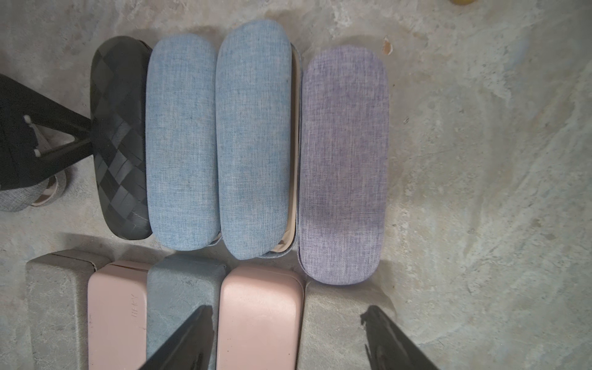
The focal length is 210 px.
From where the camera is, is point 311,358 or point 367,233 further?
point 311,358

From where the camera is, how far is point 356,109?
0.138 meters

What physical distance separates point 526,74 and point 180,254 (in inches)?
12.39

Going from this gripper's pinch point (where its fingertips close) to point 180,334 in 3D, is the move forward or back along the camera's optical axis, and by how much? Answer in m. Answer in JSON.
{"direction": "back", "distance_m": 0.025}

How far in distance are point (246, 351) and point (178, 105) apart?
195 millimetres

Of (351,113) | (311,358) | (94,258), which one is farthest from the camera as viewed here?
(94,258)

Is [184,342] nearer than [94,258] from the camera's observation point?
Yes

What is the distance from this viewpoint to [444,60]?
15.5 centimetres

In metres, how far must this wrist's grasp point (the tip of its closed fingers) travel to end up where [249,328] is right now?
0.101

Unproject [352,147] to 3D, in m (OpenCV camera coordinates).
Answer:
(0.044, -0.030, 0.140)

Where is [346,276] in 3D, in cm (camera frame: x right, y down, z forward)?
(4.4, 5.6, 15.3)

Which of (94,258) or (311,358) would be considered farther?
(94,258)

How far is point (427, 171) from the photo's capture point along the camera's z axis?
0.541ft

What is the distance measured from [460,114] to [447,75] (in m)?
0.029

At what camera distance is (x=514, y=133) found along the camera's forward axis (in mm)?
152

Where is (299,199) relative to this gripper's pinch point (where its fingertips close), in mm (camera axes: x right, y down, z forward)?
(9, -47, 59)

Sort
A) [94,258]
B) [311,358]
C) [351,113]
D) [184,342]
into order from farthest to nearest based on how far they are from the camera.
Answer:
1. [94,258]
2. [311,358]
3. [351,113]
4. [184,342]

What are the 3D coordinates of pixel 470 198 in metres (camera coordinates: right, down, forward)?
(0.143, 0.003, 0.161)

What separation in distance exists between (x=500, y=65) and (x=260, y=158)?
185 millimetres

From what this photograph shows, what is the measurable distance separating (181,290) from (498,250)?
0.258m

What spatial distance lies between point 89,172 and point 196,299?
18.2 centimetres

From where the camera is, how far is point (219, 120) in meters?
0.156

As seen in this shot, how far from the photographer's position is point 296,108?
0.501ft

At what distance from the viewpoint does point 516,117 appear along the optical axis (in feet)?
0.494

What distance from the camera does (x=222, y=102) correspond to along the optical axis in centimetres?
15.3

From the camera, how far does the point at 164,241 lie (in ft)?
0.584

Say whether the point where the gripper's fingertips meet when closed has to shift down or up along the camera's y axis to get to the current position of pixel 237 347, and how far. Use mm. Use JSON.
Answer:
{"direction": "down", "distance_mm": 71}
